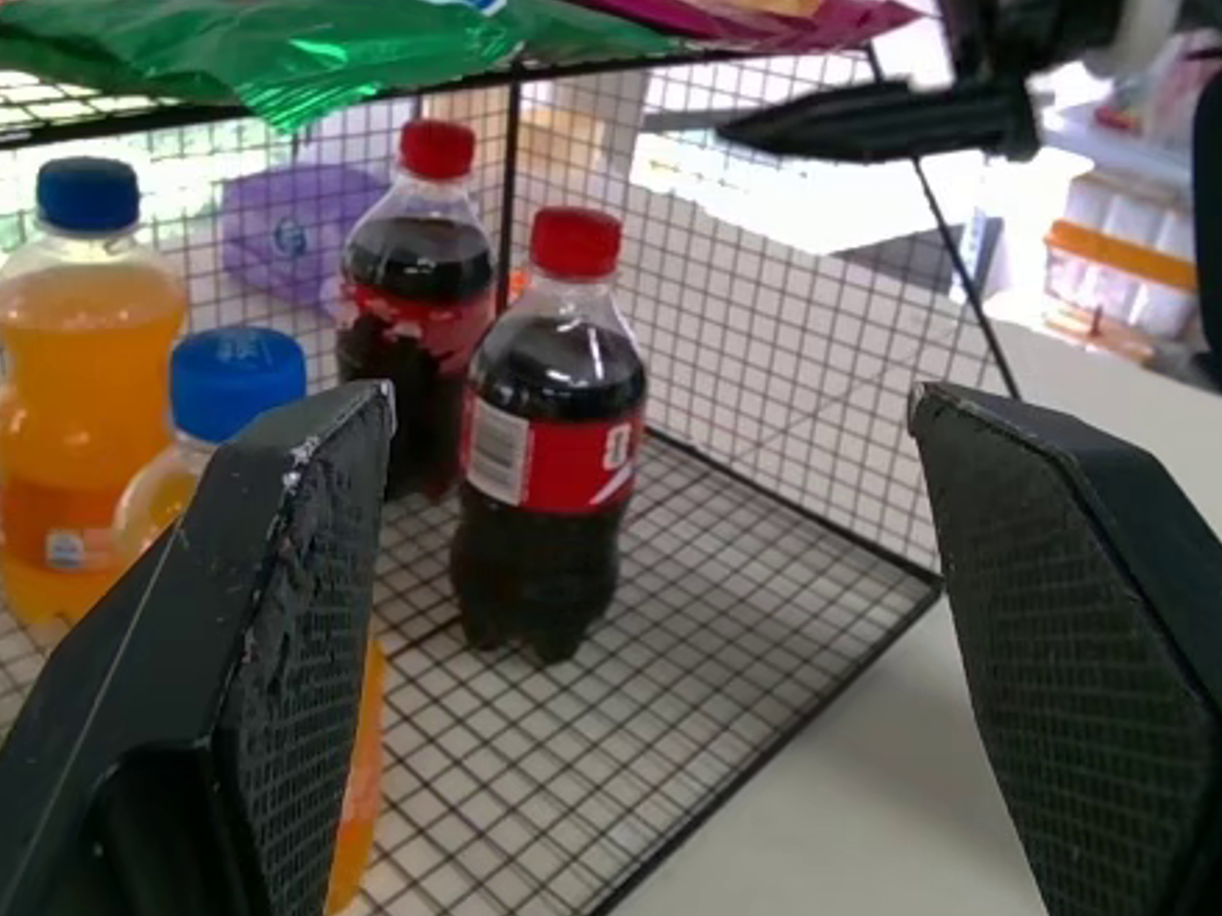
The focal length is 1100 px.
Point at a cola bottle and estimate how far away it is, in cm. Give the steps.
Location: (555, 399)
Opposite edges: (463, 426), (638, 442)
Size in pixels = sqrt((638 - 463)^2 + (442 - 426)^2) = 176 px
Actual size ≈ 5.5 cm
Depth = focal length * actual size / size in pixels = 1100 * 5.5 / 176 = 34.4 cm
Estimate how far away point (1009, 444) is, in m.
0.085
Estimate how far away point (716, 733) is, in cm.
35.6
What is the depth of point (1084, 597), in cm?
7.1
